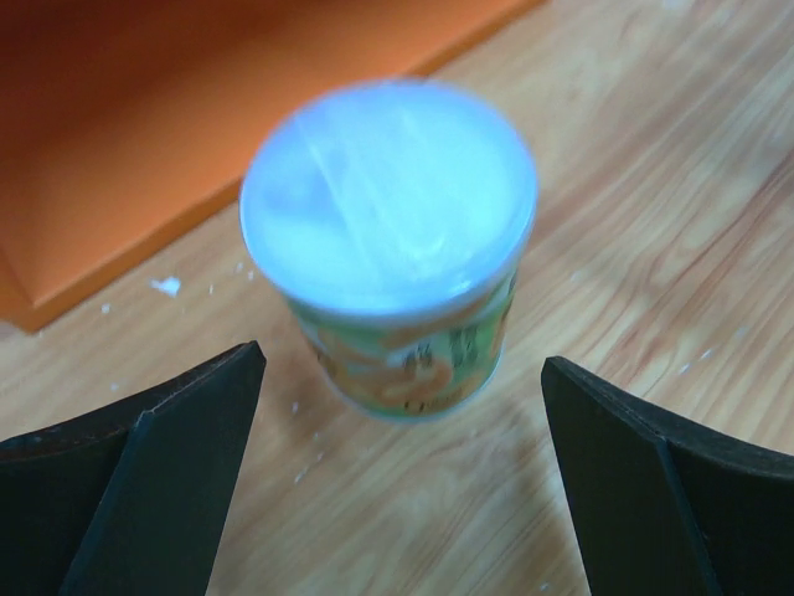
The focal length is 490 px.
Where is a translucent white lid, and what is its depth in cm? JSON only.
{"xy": [390, 195], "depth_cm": 11.8}
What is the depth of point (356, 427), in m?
0.177
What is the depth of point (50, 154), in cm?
25.0
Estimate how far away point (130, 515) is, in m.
0.081
